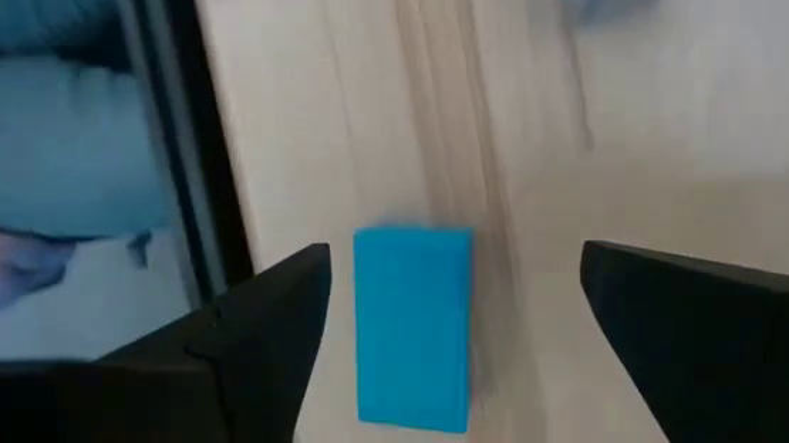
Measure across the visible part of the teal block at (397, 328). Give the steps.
Actual span ≈ 3.5 cm
Edges: (355, 328), (469, 330)
Apparent span = √((469 - 355)² + (330 - 328)²) = 114 px
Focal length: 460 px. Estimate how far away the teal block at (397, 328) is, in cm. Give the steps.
Distance = focal length · actual span / apparent span = 460 · 3.5 / 114 = 14.1 cm
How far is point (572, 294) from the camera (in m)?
0.142
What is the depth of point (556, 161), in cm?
13.8
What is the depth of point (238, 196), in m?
0.169
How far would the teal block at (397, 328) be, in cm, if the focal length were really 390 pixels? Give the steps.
Distance = focal length · actual span / apparent span = 390 · 3.5 / 114 = 12.0 cm
